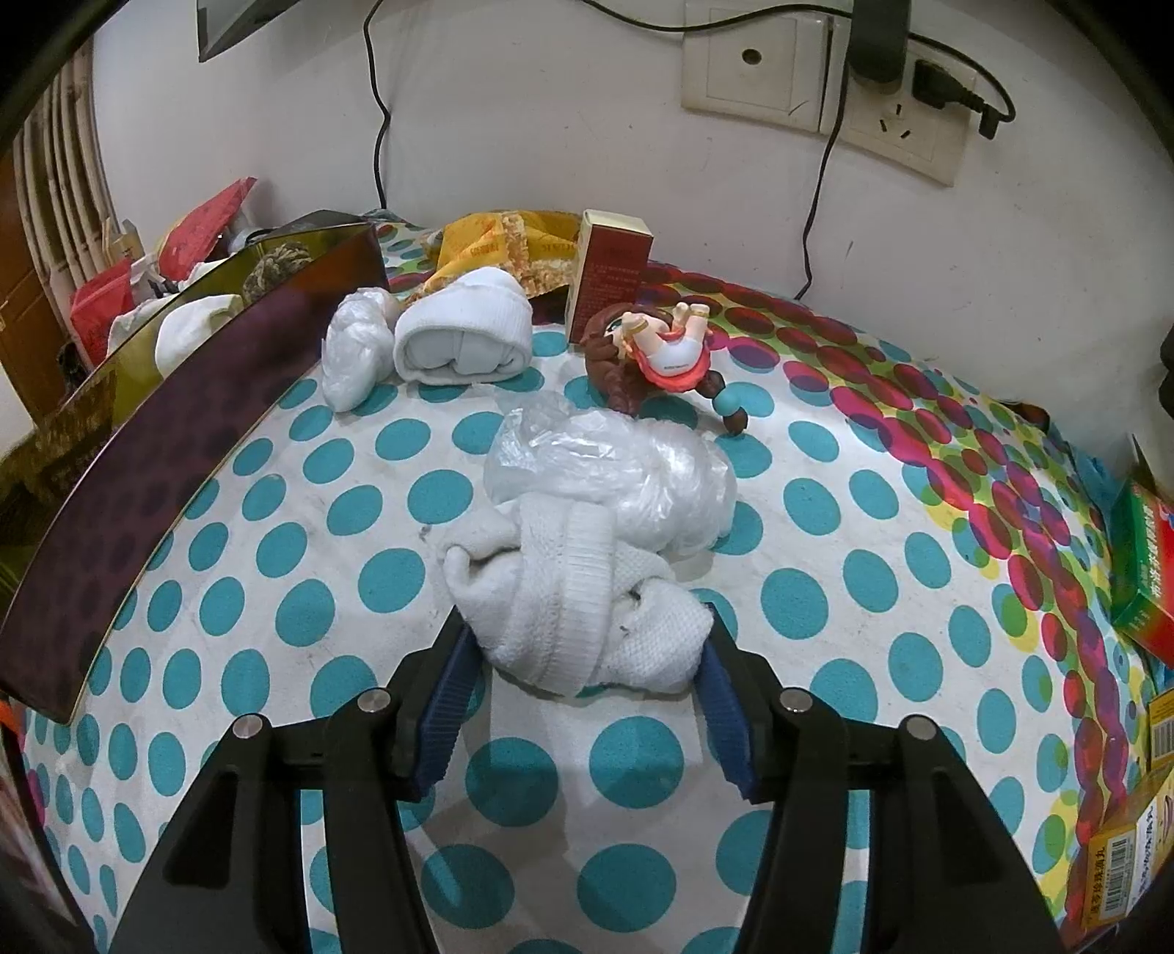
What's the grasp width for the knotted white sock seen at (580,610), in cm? 6.5 centimeters
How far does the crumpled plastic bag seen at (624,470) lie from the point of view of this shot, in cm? 11.8 centimeters
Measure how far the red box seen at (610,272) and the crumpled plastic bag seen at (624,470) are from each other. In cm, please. 11.0 centimeters
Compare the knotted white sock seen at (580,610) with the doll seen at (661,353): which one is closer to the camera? the knotted white sock
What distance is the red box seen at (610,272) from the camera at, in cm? 17.9 centimeters
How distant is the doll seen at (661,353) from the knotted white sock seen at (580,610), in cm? 9.4 centimeters
